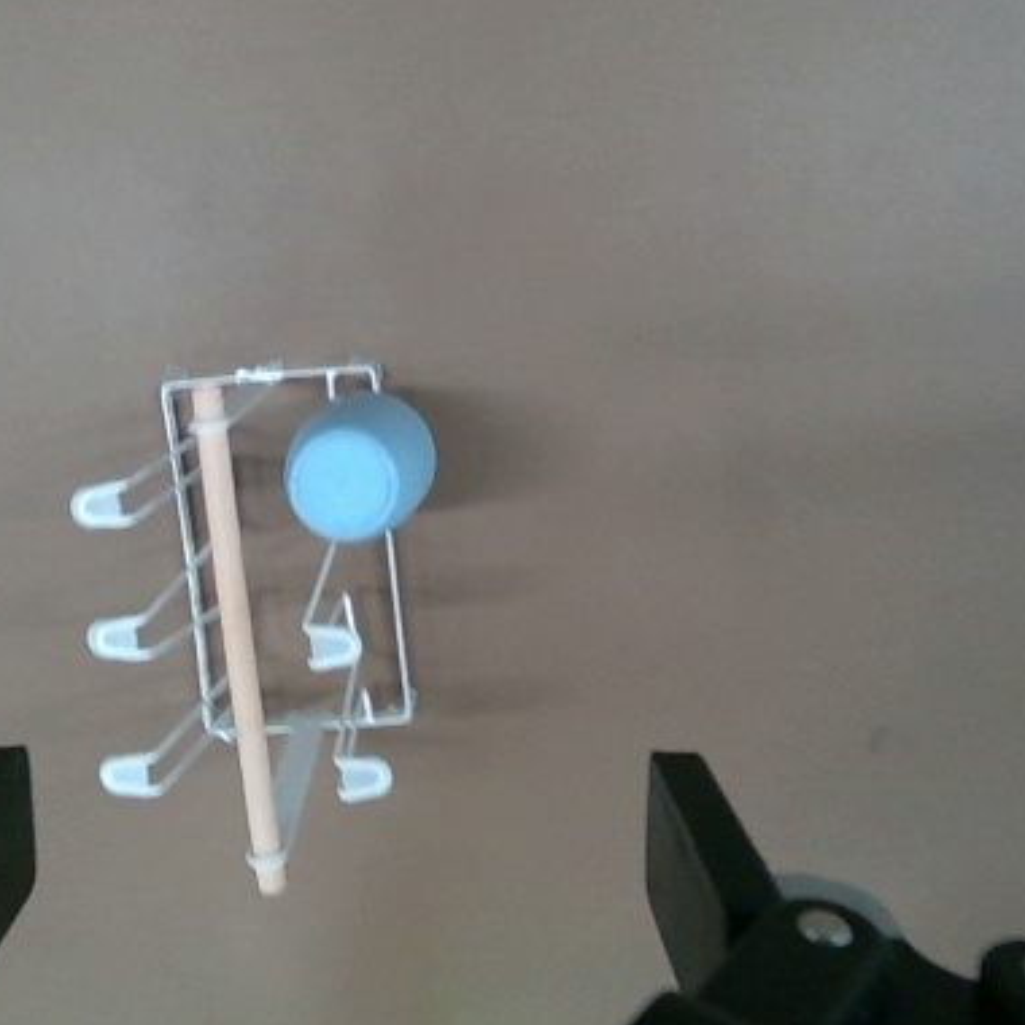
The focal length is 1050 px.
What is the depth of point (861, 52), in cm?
60.0
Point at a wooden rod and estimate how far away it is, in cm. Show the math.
Pixel: (209, 400)
Edges: (205, 388), (272, 893)
Span in pixels = sqrt((272 - 205)**2 + (893 - 388)**2) = 509 px
Actual span ~ 24.8 cm
Depth = focal length * actual span / span in pixels = 1050 * 24.8 / 509 = 51.2 cm
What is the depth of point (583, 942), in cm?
69.7
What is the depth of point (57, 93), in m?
0.625
